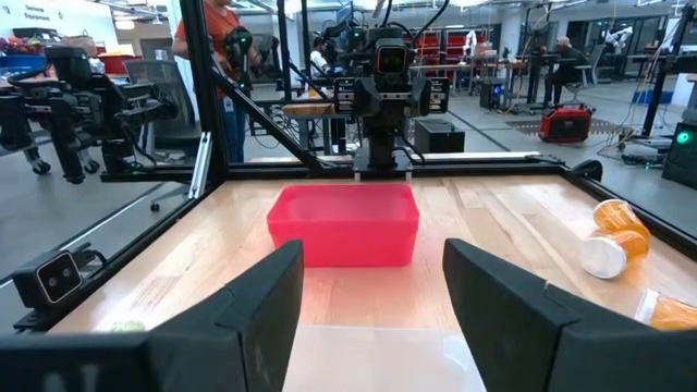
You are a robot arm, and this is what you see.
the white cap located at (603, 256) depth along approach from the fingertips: 24.6cm
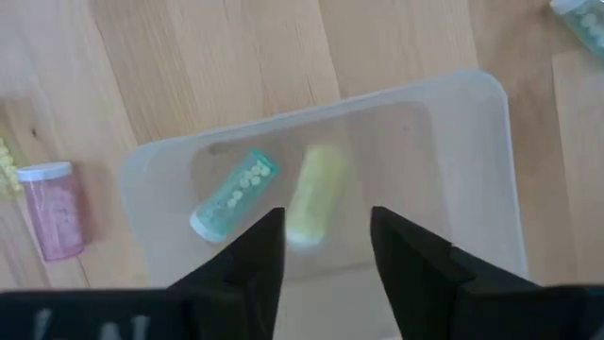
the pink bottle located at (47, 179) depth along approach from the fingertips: 8.3cm
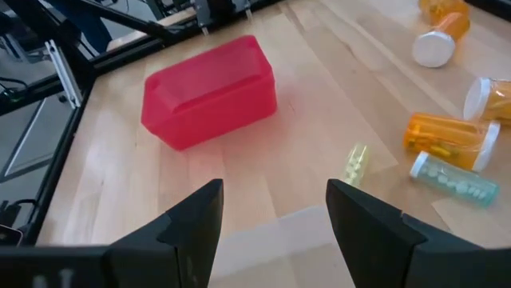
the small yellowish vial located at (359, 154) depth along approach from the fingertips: 16.7cm
